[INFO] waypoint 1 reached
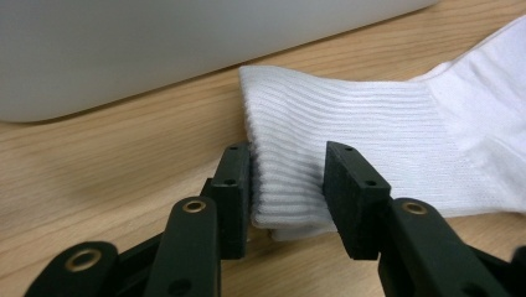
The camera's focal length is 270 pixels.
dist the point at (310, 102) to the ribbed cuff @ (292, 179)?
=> 0.064 m
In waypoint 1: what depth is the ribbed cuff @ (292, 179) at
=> 0.117 m
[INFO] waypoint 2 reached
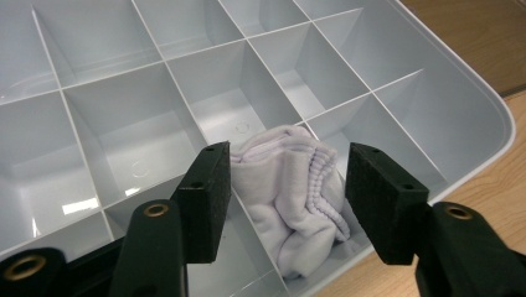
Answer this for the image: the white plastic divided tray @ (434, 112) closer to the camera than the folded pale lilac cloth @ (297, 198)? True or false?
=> false
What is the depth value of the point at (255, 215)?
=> 0.177 m
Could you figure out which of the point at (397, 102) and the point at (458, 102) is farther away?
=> the point at (397, 102)
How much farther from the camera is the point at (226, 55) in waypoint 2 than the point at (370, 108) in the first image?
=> 0.047 m
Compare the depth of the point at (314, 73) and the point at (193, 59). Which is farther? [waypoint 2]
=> the point at (314, 73)
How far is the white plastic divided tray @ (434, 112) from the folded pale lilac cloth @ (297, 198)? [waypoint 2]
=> 0.170 m
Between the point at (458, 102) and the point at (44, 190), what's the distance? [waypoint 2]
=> 0.343 m
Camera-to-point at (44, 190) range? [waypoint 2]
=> 0.203 m
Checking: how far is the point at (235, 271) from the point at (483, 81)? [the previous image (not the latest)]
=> 0.251 m
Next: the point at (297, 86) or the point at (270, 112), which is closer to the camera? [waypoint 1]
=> the point at (270, 112)
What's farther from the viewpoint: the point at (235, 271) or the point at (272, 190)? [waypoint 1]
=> the point at (235, 271)
